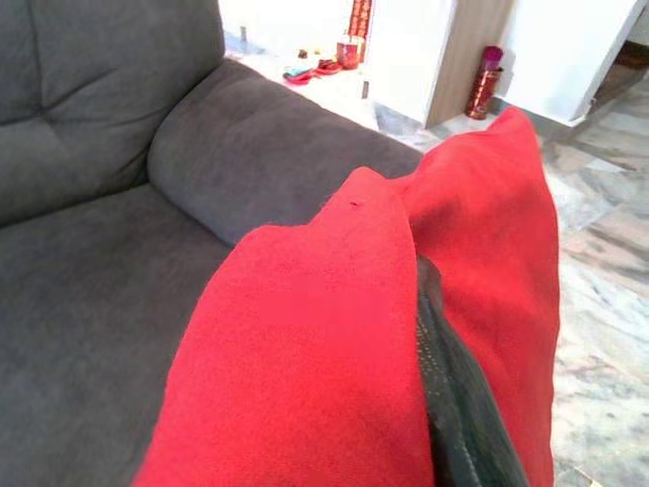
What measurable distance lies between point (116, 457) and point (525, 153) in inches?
15.58

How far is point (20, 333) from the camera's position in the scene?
42.6 centimetres

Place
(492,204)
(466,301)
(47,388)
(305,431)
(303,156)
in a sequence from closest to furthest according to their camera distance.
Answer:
(305,431) < (466,301) < (492,204) < (47,388) < (303,156)

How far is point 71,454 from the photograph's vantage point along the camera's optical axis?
35.3 centimetres

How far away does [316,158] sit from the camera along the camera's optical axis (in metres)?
0.553

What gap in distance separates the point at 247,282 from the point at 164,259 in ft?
1.650

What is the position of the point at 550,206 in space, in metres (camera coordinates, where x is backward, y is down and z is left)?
(-0.164, -0.014, -0.089)

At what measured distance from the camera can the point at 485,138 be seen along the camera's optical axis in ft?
0.544

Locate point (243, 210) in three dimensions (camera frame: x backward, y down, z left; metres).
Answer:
(-0.554, -0.041, 0.112)

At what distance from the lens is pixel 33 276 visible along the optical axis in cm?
48.8

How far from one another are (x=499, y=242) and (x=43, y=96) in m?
0.657

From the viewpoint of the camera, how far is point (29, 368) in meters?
0.398

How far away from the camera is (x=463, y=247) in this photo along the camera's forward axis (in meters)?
0.114

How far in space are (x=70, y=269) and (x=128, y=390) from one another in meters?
0.195

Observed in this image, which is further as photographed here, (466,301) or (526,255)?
(526,255)

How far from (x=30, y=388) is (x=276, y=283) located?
0.436m

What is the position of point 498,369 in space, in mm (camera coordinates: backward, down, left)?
(-104, 33, -44)

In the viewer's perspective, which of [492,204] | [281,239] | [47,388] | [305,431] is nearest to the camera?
[305,431]

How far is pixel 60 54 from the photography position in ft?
1.853

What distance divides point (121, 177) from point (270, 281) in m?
0.670

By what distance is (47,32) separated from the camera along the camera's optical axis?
55.1cm
